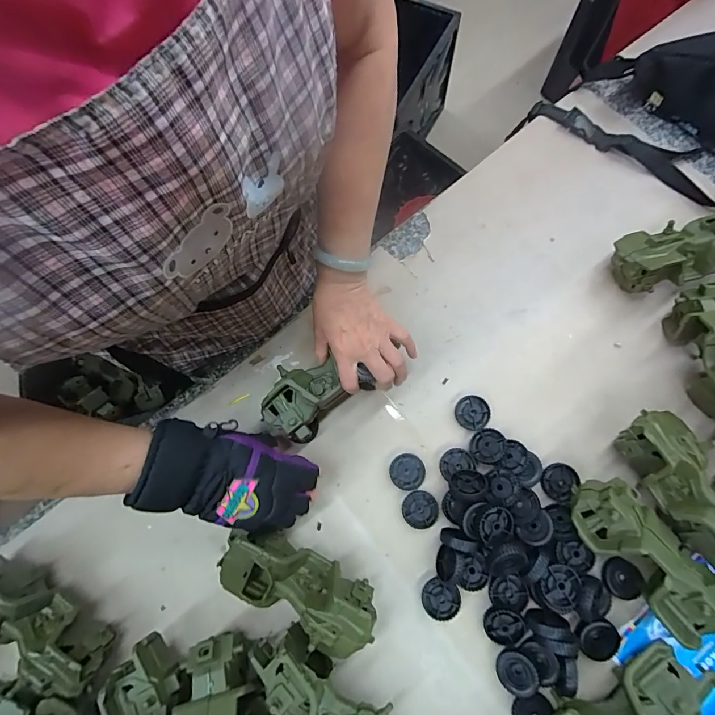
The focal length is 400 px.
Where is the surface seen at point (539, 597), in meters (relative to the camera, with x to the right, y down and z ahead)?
(0.211, 0.278, 0.465)

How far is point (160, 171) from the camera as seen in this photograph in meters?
0.175

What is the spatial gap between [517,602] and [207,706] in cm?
34.8

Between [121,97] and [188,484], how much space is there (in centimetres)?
33.2

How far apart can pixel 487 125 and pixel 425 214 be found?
1518 millimetres

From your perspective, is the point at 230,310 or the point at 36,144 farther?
the point at 230,310

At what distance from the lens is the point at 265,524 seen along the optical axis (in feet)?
1.497

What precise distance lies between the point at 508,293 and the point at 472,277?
2.15 inches

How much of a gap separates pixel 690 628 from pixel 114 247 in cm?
61.0

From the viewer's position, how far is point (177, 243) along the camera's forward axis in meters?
0.216

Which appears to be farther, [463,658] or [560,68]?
[560,68]

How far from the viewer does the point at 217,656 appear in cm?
42.3

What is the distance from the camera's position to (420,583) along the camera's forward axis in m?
0.479

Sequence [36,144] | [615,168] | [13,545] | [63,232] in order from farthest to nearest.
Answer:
[615,168], [13,545], [63,232], [36,144]

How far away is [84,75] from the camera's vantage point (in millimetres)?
163

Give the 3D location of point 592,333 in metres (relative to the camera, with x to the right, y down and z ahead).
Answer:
(0.325, -0.033, 0.554)

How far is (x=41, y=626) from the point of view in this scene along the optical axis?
45.5 cm

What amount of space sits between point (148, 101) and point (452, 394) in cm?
45.9

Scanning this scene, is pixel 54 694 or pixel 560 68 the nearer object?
pixel 54 694

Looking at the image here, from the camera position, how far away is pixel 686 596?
41.0 cm

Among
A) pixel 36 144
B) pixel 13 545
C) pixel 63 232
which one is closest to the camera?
pixel 36 144

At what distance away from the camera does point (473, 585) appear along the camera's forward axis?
462 millimetres

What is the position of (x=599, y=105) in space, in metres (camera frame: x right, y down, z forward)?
(0.395, -0.411, 0.655)
